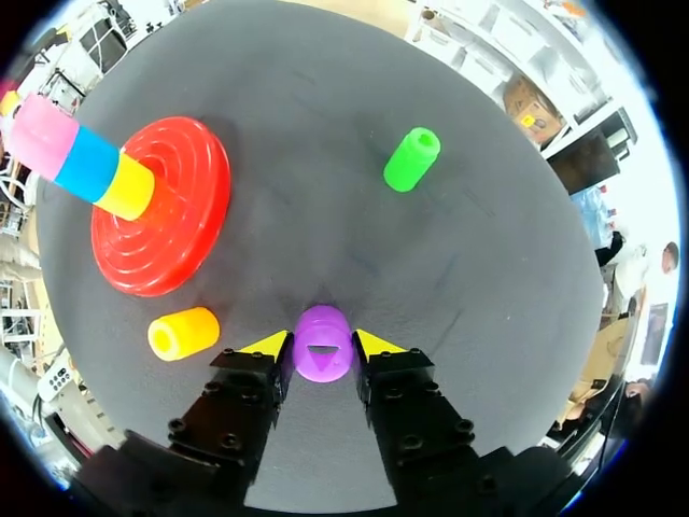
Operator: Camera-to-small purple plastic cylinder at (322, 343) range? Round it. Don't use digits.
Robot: Nine centimetres.
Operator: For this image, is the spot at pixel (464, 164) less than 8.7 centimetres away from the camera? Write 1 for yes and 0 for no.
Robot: 0
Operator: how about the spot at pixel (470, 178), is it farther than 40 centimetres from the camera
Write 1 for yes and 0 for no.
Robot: 0
